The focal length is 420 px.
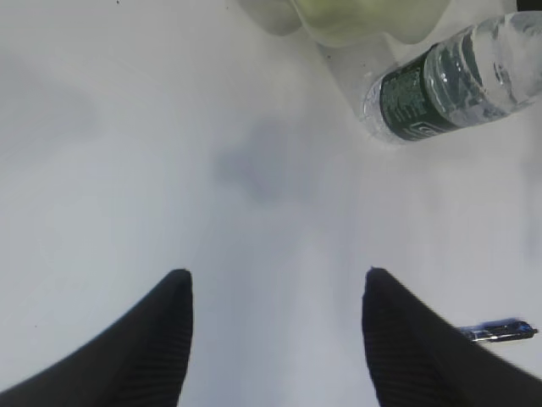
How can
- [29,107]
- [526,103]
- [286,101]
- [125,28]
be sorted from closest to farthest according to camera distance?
[526,103] → [29,107] → [125,28] → [286,101]

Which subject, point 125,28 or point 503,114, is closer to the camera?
point 503,114

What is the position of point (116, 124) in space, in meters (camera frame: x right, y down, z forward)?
(-0.105, -0.045, 0.285)

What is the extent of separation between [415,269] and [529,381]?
29.9 centimetres

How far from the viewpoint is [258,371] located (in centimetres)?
30.5

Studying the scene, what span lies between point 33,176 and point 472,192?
353mm

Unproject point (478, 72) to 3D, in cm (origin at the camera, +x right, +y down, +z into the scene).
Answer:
(12.1, -6.8, 24.5)

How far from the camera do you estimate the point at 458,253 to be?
370 millimetres

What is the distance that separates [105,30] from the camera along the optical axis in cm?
28.7

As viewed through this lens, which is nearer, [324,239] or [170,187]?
[170,187]

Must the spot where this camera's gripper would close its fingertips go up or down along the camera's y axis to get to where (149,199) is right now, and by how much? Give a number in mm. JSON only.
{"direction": "up", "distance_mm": 25}

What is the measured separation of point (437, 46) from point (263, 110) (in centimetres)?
12.8

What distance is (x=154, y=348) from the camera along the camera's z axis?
86mm

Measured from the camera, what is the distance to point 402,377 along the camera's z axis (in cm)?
9.0

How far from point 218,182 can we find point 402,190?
0.159m

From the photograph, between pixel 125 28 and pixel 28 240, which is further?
pixel 125 28

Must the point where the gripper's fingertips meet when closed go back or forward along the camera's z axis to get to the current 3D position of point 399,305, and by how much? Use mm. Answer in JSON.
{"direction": "back", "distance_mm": 25}

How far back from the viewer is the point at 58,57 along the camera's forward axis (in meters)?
0.276

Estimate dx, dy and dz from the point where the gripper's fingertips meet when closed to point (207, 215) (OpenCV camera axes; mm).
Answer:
(-48, -13, 180)

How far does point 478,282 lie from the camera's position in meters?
0.375

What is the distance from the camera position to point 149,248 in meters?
0.286

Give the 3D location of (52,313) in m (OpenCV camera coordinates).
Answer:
(-0.138, 0.077, 0.265)

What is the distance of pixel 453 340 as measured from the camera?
8.2cm

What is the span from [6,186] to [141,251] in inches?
3.59

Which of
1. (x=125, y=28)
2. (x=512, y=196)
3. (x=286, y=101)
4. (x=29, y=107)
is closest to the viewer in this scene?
(x=29, y=107)

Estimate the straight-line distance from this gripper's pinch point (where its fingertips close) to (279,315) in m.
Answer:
0.202

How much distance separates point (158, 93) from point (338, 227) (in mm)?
170
